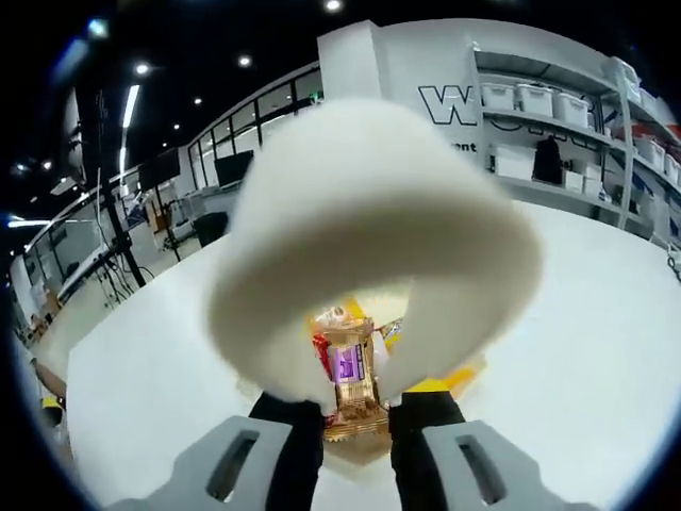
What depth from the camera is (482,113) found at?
3.884 ft

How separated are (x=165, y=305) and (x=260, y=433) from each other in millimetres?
426

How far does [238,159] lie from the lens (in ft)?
7.406

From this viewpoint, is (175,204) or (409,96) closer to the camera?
(409,96)

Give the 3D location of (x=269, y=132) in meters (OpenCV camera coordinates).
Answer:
(-1.468, -2.387, 3.302)

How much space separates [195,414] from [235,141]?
16.654ft

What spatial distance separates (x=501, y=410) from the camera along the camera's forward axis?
126 millimetres

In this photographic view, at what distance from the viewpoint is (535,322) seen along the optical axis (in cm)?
19.5

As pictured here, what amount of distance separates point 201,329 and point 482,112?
6.419 feet

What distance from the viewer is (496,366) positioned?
0.164m

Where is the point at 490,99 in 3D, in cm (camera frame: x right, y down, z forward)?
(108.1, -130.9, 114.2)

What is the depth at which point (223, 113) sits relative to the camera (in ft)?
11.300

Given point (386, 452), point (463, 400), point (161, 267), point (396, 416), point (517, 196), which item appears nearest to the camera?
point (396, 416)

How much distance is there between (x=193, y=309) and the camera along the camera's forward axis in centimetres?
30.1

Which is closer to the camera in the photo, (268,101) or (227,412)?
(227,412)

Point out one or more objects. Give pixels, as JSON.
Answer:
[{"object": "tray", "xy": [452, 378]}, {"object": "gold snack bar", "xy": [351, 373]}]

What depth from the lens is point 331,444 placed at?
0.127m
